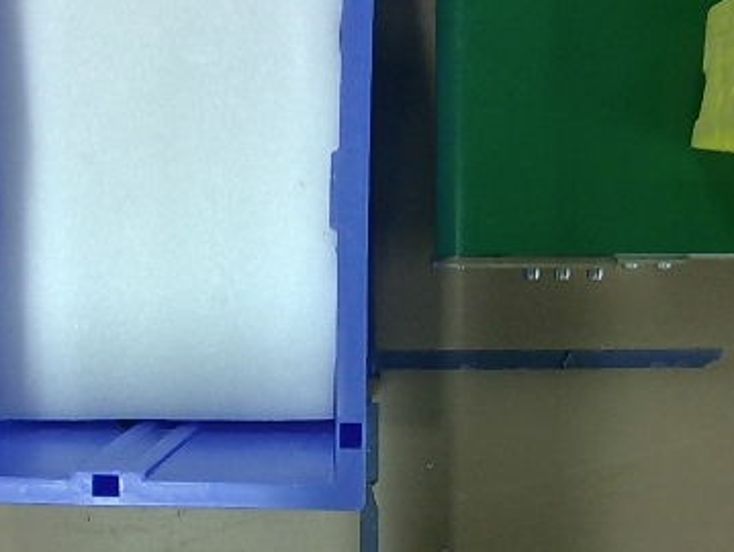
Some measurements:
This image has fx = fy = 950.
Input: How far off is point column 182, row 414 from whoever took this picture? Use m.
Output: 0.458 meters
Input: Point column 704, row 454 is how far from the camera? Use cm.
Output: 49.2 centimeters
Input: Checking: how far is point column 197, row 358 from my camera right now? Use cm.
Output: 45.9 centimeters
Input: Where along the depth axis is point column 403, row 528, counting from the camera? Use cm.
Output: 49.1 centimeters
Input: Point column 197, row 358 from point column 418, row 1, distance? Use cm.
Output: 21.3 centimeters
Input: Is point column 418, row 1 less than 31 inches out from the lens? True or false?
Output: True
